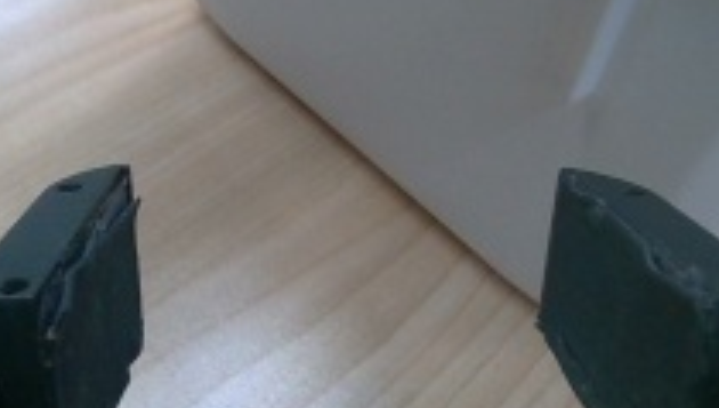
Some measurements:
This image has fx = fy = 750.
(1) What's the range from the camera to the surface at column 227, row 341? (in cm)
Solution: 17.1 centimeters.
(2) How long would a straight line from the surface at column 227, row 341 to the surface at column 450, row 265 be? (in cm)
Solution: 5.9 centimeters.
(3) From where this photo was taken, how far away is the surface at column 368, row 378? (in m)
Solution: 0.170 meters.
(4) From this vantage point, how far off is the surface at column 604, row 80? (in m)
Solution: 0.129 meters.
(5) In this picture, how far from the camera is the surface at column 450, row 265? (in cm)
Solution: 18.9 centimeters.
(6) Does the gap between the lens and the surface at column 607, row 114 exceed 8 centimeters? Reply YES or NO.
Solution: YES.
